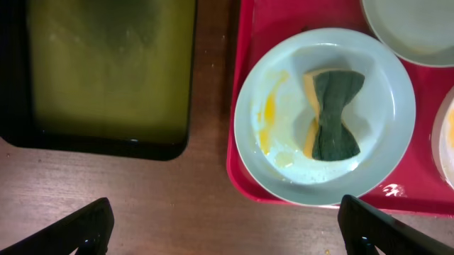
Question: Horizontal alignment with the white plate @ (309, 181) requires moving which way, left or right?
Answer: right

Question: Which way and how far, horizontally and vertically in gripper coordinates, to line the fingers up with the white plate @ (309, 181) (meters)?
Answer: right 0.097 meters, down 0.104 meters

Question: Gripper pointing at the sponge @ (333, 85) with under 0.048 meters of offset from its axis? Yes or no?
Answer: no

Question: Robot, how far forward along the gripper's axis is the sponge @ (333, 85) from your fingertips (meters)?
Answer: 0.143 meters

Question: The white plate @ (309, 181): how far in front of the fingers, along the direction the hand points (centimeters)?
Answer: 14.5 centimeters

